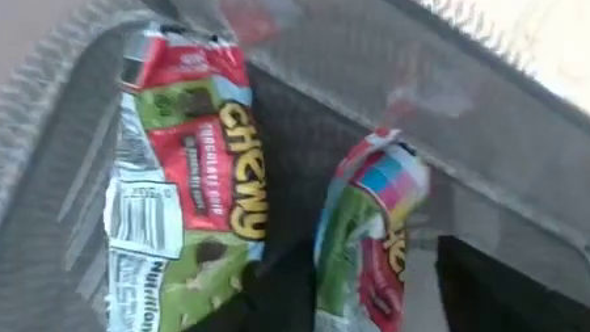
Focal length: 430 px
(1) If we only count the gripper's forward direction, how far is the tray at <306, 106> from the fingertips? I need it in metres. A rough figure will do.
Solution: 0.02 meters
(2) Is the tray at <306, 106> on the gripper's line, within 0.02 meters?
Solution: Nope
